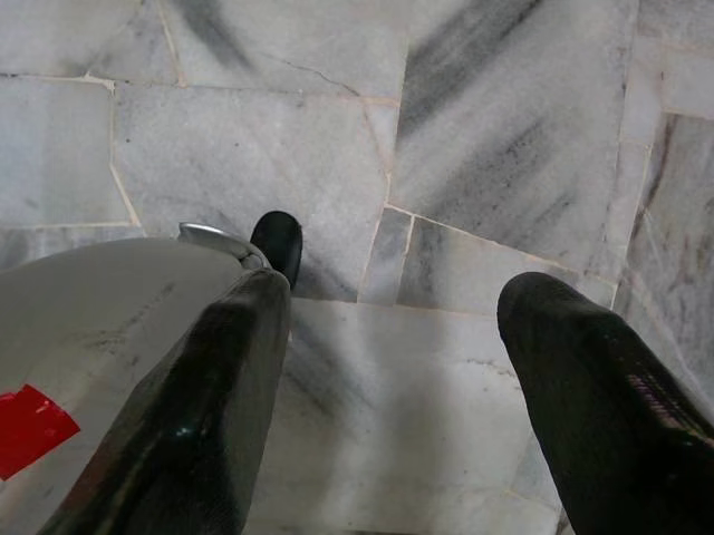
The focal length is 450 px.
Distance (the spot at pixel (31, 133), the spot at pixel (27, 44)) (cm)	11.8
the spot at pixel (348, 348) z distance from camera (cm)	65.9
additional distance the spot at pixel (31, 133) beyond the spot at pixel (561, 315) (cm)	54.0
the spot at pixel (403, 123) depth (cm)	64.3
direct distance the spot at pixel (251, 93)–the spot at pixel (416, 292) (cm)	36.3
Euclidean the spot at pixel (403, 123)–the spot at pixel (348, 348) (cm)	33.0
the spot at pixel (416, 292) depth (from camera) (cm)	65.9
